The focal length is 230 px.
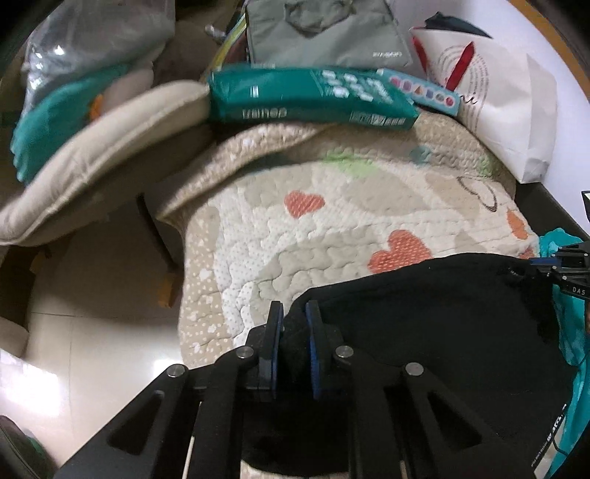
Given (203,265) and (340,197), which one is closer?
(203,265)

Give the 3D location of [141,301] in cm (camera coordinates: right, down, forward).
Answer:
(-41.6, 14.7, 50.2)

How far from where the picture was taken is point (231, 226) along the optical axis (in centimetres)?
23.0

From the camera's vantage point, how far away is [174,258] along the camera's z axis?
494mm

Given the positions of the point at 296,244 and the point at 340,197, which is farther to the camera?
the point at 340,197

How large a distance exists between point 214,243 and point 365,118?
0.28m

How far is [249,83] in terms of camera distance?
0.858 ft

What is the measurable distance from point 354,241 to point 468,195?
0.957ft

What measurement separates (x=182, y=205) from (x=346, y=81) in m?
0.32

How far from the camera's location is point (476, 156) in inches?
15.36

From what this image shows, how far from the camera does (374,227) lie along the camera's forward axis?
24.1 centimetres

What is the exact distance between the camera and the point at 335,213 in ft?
0.81

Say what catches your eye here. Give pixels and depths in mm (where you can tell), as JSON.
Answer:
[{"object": "white paper bag", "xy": [508, 107]}, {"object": "black pants", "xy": [435, 313]}, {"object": "grey bag", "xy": [325, 33]}, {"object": "beige cushion", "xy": [96, 155]}, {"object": "teal pack", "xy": [309, 96], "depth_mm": 261}]

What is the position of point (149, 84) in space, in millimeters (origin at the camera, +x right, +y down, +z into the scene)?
(-293, -330, 294)

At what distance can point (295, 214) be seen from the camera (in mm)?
239

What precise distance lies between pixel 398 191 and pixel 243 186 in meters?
0.21

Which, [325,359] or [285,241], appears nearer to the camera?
[325,359]

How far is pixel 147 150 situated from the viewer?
20.9 cm
